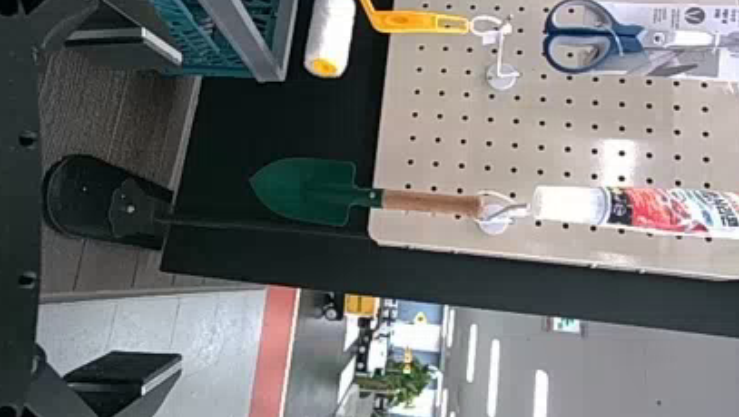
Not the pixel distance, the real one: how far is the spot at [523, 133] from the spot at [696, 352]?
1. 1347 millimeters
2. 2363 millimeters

2

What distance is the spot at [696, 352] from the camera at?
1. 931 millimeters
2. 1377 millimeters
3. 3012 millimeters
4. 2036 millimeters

4

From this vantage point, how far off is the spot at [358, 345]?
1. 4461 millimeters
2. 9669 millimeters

1

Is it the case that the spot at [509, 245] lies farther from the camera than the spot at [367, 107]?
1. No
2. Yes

1

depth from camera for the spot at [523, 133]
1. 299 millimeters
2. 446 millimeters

2

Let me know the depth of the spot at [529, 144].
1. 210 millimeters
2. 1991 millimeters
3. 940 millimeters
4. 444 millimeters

4

